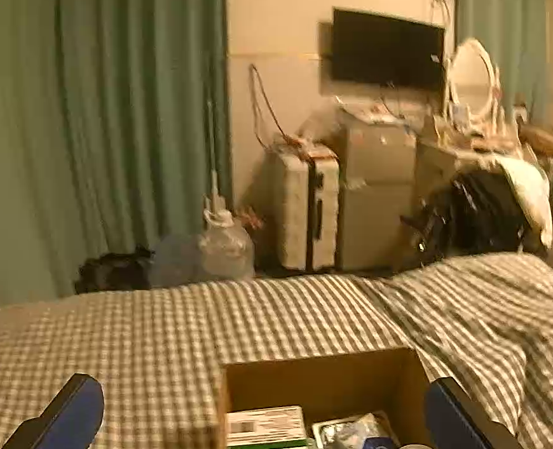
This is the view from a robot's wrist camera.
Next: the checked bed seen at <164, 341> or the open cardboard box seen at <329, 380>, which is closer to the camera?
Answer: open cardboard box
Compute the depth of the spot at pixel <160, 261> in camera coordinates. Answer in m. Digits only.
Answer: 1.845
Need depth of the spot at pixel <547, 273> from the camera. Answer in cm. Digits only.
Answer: 67.5
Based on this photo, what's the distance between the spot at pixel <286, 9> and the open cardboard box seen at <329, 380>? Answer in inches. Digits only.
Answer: 81.3
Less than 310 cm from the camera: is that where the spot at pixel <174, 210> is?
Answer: Yes.
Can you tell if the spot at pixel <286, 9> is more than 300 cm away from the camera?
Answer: No.
